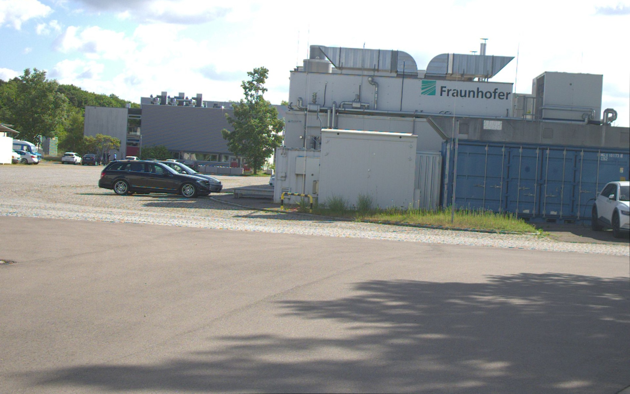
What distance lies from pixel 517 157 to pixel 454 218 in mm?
5170

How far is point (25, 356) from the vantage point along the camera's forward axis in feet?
25.9

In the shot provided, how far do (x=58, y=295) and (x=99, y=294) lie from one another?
430mm

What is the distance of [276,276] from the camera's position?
13808 millimetres

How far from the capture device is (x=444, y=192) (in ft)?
129

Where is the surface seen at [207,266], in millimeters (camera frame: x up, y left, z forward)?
(-943, 1373, 14634)

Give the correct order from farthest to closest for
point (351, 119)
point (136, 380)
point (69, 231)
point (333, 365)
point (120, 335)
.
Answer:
point (351, 119)
point (69, 231)
point (120, 335)
point (333, 365)
point (136, 380)

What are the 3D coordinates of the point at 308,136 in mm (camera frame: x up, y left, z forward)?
(2136, 157, 42994)

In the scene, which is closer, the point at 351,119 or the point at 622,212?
the point at 622,212

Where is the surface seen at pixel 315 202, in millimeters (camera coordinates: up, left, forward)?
(-300, -72, 36285)

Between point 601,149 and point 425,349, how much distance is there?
2845 cm

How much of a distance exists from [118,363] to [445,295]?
5675 millimetres

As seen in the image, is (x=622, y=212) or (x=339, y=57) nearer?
(x=622, y=212)

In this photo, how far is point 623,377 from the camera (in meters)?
8.62

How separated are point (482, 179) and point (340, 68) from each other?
14100 mm

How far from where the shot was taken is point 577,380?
8424 millimetres

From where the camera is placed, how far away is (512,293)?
13698mm

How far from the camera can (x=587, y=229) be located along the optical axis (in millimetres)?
33966

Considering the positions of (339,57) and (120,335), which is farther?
(339,57)

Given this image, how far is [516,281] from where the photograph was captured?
1515 cm

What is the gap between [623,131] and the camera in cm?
3642

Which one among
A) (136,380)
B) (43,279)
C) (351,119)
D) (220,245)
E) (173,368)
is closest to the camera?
(136,380)

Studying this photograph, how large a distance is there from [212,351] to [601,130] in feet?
97.7
